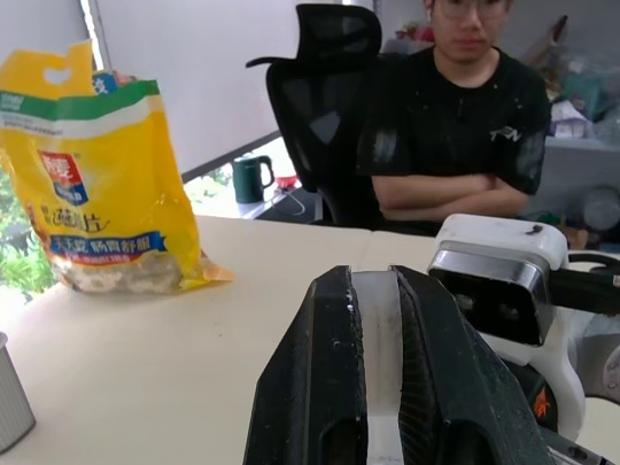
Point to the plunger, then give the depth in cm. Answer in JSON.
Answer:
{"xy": [381, 407], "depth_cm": 8.7}

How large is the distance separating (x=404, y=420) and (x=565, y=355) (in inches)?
6.08

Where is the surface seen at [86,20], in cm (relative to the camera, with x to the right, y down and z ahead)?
(-44.7, -42.6, 92.8)

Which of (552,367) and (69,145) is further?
(69,145)

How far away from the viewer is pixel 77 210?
493 mm

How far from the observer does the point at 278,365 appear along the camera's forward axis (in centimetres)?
7.1

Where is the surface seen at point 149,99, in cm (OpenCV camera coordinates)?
(-16.3, -13.6, 47.0)

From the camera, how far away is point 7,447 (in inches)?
14.34

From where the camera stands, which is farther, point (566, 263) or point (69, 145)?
point (69, 145)

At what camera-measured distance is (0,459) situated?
354 millimetres

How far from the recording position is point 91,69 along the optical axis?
1.464ft

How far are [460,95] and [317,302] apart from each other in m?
0.990

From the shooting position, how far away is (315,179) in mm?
1223

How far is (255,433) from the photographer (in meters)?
0.061

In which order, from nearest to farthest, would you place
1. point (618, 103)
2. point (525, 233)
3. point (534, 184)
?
point (525, 233) < point (534, 184) < point (618, 103)

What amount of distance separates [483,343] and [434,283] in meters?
0.019

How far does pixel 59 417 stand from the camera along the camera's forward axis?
39.0 centimetres

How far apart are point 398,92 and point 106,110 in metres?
0.713
